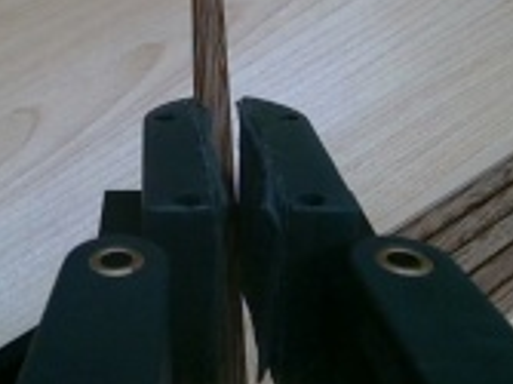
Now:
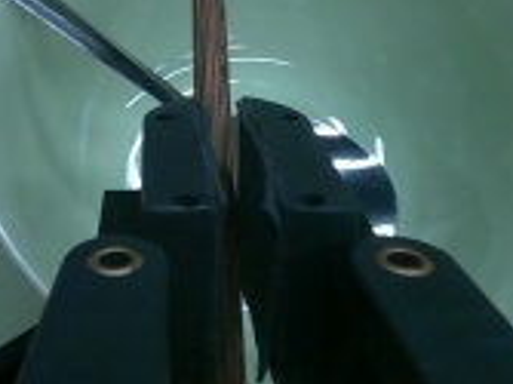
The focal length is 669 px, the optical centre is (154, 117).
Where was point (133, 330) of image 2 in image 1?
on the gripper
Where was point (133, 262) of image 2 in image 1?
on the gripper
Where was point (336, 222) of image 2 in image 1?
on the gripper
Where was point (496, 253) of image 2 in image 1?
out of view
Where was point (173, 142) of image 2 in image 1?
on the gripper
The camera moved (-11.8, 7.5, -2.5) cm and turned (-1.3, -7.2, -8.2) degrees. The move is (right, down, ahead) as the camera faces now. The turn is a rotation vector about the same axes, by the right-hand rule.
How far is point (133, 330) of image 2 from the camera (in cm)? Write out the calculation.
In image 1: it moves with the camera, so can't triangulate
Depth ≈ 6.1 cm
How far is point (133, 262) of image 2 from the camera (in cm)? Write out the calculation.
In image 1: it moves with the camera, so can't triangulate
Depth ≈ 7.2 cm
